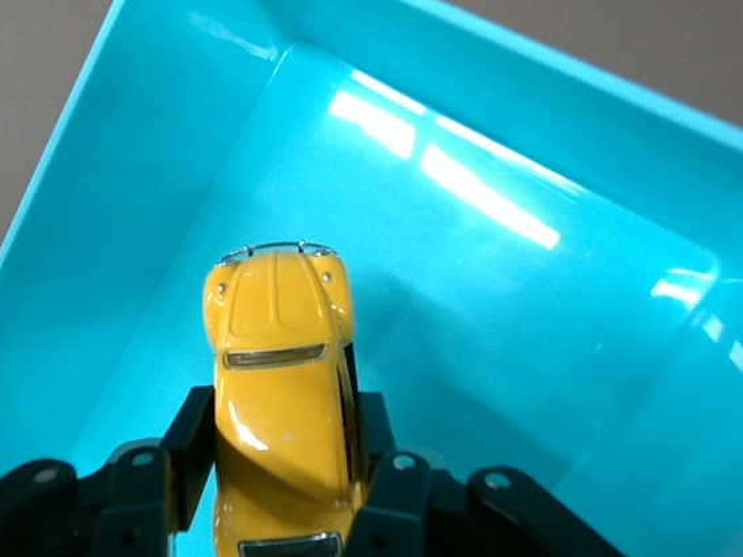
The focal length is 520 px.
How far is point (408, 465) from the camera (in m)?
0.12
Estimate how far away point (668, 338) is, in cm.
20.5
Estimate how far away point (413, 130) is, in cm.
24.9
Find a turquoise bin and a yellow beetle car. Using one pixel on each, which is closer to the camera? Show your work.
Turquoise bin: pixel (530, 214), depth: about 22.7 cm
Yellow beetle car: pixel (277, 299), depth: about 15.2 cm
Comparison: 15.2 < 22.7
Answer: yellow beetle car
